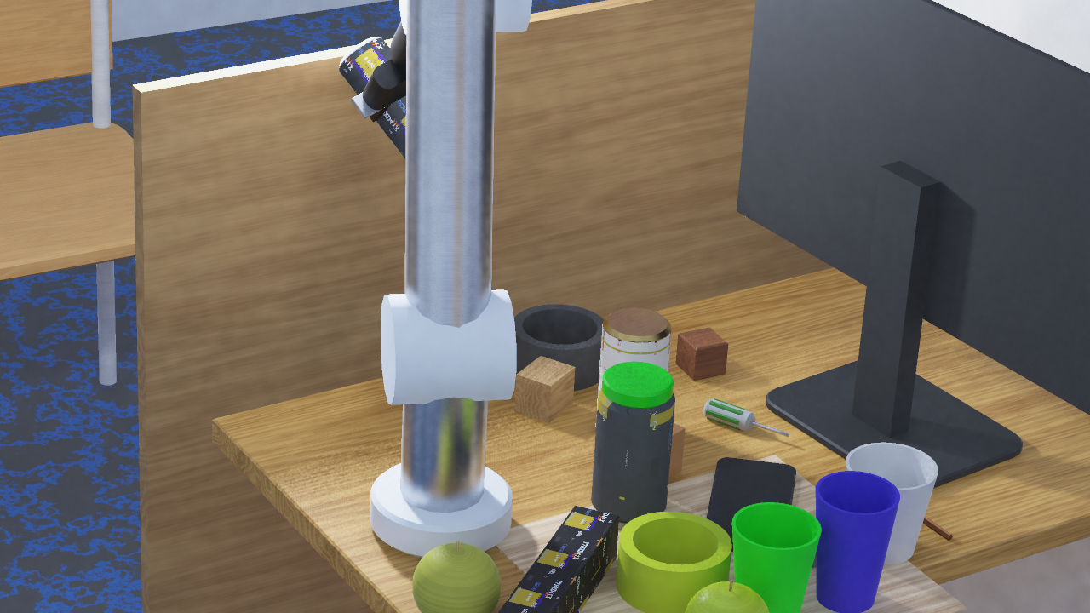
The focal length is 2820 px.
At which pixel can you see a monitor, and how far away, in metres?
[924,209], 2.644 metres

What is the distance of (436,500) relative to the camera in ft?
8.308

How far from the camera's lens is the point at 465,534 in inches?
99.27

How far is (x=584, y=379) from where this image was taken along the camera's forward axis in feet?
9.264

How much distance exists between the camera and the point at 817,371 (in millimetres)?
2886

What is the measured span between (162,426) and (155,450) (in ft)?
0.093

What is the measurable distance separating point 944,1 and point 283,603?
0.960m

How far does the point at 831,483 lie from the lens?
2.487 m

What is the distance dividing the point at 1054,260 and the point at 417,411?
0.590 m

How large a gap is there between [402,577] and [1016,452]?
64.0 cm

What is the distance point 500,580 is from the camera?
95.88 inches

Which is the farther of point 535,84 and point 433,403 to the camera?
point 535,84

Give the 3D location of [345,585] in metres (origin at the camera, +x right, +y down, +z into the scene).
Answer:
(-0.219, 0.307, 3.103)

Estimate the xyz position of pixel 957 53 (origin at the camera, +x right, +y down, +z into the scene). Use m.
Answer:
(0.377, -0.232, 2.582)

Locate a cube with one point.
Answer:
(702, 353)

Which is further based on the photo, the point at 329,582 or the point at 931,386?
the point at 329,582

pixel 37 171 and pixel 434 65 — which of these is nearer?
pixel 434 65

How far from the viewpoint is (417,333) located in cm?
245.0

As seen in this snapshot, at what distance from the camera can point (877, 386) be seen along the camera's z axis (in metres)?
2.748
